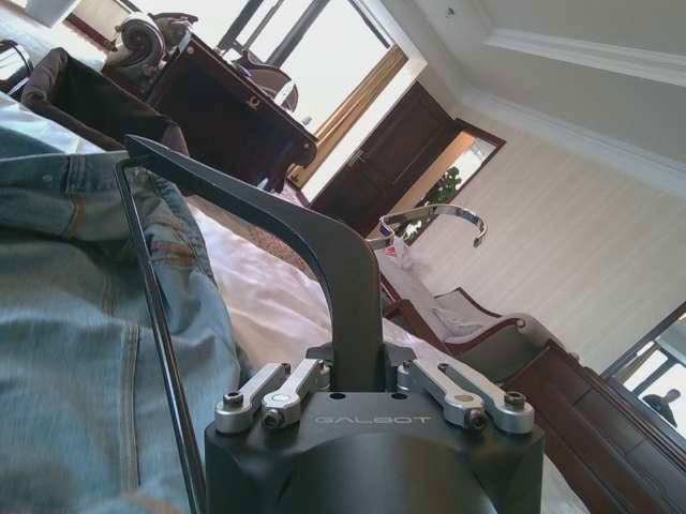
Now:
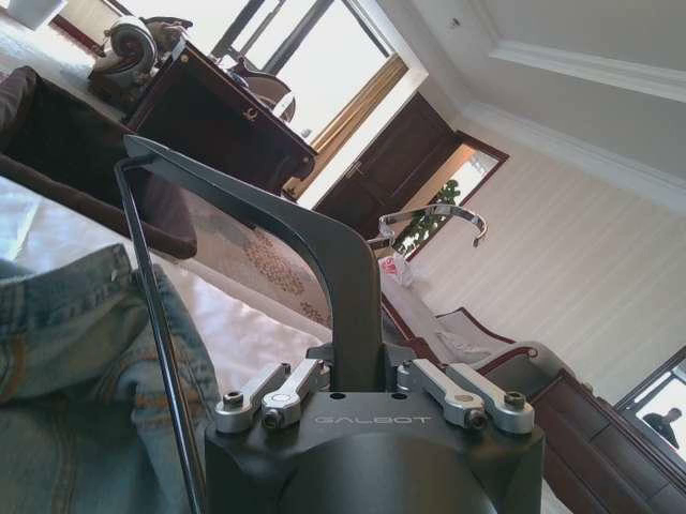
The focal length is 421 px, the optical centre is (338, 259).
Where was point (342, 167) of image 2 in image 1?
[344, 156]
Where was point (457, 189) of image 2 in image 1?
[457, 176]
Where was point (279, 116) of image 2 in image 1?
[280, 104]
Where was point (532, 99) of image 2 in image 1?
[526, 84]
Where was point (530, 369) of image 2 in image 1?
[518, 339]
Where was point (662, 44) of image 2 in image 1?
[642, 26]
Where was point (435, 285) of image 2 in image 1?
[435, 268]
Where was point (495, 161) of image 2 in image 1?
[493, 146]
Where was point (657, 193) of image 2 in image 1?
[646, 172]
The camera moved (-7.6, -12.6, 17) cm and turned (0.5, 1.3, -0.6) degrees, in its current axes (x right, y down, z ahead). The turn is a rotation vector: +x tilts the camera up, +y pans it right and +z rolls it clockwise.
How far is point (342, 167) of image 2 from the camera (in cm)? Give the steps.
Same point in image 1: (344, 156)
Lens distortion: small
Without the rotation = (344, 156) rotated by (-0.5, -1.3, 0.6) degrees = (336, 160)
Parallax in y = 160 - 167 = -7 px, too small to triangulate
Depth by eye ≈ 486.9 cm
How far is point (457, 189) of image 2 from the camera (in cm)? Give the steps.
Same point in image 1: (457, 176)
Lens distortion: small
Without the rotation = (457, 176) rotated by (-0.5, -1.3, 0.6) degrees = (447, 181)
Parallax in x = 447 - 457 = -10 px
Pixels from centre = 447 - 338 = 109 px
Depth = (focal length * move right - pixels from centre * move ahead) / parallax = (421 * (-7.6) - 109 * 17) / (-10) = (-3199.6 - 1853) / (-10) = -5052.6 / (-10) = 505.3 cm
